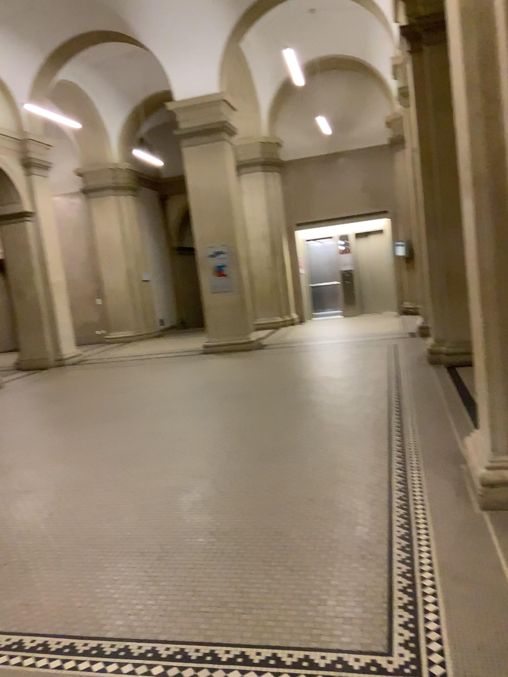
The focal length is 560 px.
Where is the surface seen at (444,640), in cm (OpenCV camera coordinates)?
(72, 116, 211)

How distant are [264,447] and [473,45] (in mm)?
3169

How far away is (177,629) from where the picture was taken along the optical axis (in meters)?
2.34

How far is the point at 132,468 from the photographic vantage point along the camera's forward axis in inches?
175

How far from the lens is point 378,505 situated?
330cm

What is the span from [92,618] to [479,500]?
2164 millimetres

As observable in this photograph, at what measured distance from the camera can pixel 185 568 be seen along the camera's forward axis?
283 cm

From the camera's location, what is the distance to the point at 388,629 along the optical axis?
7.23 ft

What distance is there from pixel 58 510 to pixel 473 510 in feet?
8.54

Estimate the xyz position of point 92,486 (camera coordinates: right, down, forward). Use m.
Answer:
(-1.17, 1.14, 4.12)

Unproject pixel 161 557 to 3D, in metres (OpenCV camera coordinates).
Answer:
(-0.48, 1.20, 2.97)

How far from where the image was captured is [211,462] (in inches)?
173

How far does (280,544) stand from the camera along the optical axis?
117 inches

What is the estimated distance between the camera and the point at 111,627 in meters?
2.41

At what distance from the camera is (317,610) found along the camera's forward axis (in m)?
2.37
